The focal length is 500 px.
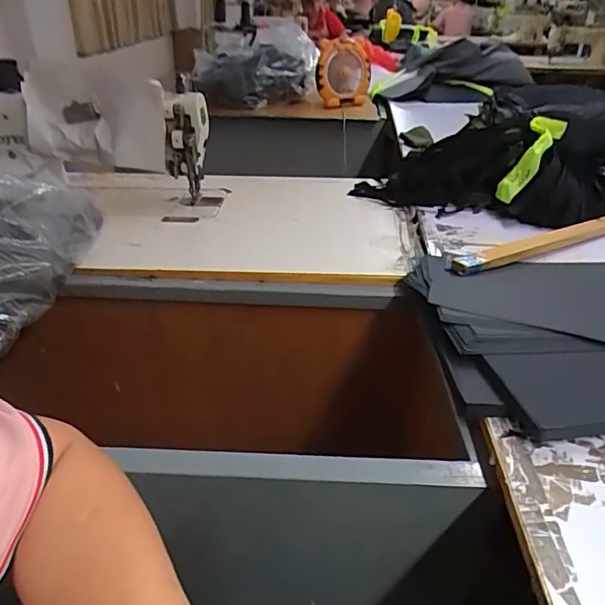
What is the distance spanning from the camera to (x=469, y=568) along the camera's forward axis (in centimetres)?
65.7

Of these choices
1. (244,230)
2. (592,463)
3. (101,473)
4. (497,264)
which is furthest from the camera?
(244,230)

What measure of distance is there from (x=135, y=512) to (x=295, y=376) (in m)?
0.65

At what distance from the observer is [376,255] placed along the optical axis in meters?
0.98

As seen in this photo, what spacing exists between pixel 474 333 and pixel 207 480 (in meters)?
0.38

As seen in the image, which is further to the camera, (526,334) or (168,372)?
(168,372)

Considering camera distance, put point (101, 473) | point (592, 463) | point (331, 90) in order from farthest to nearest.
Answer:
point (331, 90)
point (592, 463)
point (101, 473)

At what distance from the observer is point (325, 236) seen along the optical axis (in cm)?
120.4

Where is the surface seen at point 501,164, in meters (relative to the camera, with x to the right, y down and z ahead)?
(0.421, -0.292, 1.064)

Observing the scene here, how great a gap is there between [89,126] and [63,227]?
270 mm

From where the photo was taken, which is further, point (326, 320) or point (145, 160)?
point (145, 160)

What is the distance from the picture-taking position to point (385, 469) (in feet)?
1.81

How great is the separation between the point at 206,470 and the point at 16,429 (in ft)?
0.93

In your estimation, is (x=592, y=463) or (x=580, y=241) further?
(x=580, y=241)

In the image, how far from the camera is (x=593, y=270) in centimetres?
85.1

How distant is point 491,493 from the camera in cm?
53.5

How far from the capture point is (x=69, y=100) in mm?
982

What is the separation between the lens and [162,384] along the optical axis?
3.305 feet

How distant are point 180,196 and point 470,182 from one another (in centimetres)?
66.4

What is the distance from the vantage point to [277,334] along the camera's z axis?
0.91m

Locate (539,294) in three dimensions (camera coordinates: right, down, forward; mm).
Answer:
(370, -12, 784)

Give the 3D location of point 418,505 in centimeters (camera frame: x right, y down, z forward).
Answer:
(12.5, 22.1, 54.4)

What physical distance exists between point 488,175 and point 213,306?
658 mm
